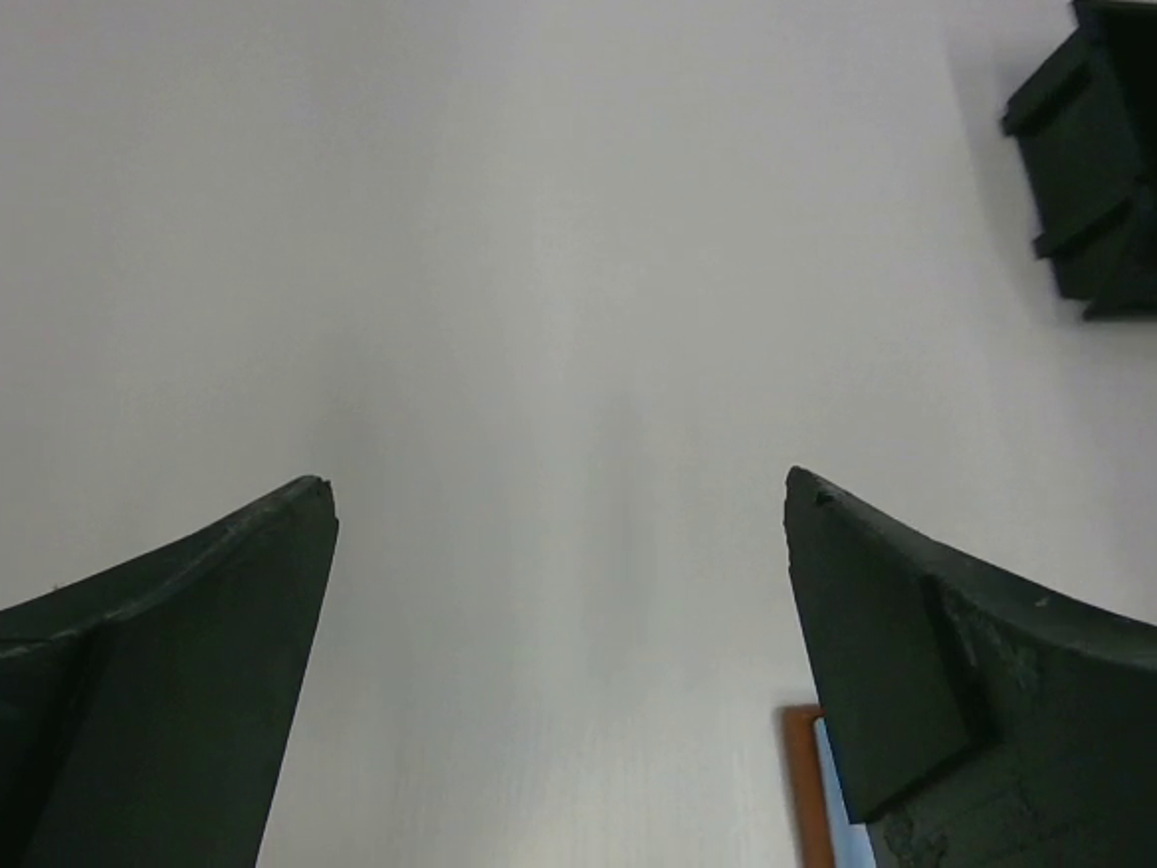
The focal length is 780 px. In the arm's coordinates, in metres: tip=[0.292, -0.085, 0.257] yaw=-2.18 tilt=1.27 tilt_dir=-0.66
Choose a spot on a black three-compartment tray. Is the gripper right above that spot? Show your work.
Black three-compartment tray: pixel (1106, 155)
Going straight down, the gripper lands at: (496, 628)
Offset right in the image ≈ 0.325 m
Offset up in the image ≈ 0.245 m
Image right, in the arm's axes = (cos(yaw), sin(yaw)) = (cos(-2.18), sin(-2.18)) = (-0.572, -0.820)
Image up, in the arm's axes = (-sin(yaw), cos(yaw)) = (0.820, -0.572)
Move = offset right × image right + offset up × image up = 0.325 × (-0.572, -0.820) + 0.245 × (0.820, -0.572) = (0.015, -0.407) m
Goal = tip + move = (0.292, -0.085) + (0.015, -0.407) = (0.307, -0.492) m
Length of the move = √(0.015² + (-0.407)²) = 0.407 m
Lined up (within 0.02 m)? 0.407 ≥ 0.02, so no
